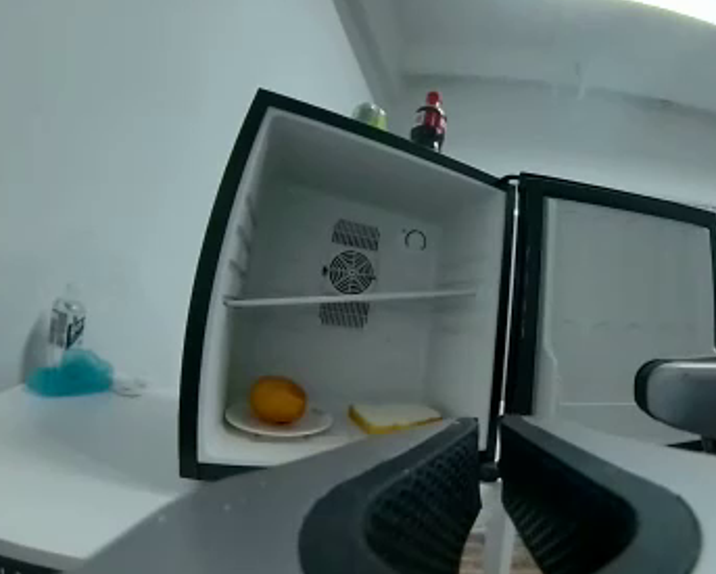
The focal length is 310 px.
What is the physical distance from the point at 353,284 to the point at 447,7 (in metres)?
2.36

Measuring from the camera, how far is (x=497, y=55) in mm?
1935

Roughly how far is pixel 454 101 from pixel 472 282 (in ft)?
8.69

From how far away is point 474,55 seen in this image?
202.1 cm

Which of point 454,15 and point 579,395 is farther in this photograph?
point 454,15

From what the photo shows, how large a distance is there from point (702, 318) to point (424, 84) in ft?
9.67

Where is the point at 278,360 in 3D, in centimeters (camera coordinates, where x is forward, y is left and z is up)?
(53.3, 12.9, -11.6)

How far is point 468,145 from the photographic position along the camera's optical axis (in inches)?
93.55

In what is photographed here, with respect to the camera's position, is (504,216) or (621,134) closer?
(504,216)

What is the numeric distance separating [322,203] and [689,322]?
640 millimetres

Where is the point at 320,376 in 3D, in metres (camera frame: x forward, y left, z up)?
(0.544, 0.065, -0.148)

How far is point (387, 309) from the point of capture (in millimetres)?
567

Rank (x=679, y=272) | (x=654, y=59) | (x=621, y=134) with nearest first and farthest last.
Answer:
(x=679, y=272) < (x=654, y=59) < (x=621, y=134)

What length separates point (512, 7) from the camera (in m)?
1.50

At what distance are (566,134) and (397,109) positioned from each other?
5.040 feet

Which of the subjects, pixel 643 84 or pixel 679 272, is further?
pixel 643 84

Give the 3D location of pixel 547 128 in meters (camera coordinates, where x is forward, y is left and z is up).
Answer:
(2.114, -1.528, 1.367)

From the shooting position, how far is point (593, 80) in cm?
173.0

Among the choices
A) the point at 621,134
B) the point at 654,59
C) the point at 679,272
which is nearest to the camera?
the point at 679,272

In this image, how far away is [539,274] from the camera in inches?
14.83

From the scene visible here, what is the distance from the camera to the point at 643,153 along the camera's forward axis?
5.708 ft

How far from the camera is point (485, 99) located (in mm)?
2348

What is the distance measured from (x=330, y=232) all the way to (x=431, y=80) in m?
2.73
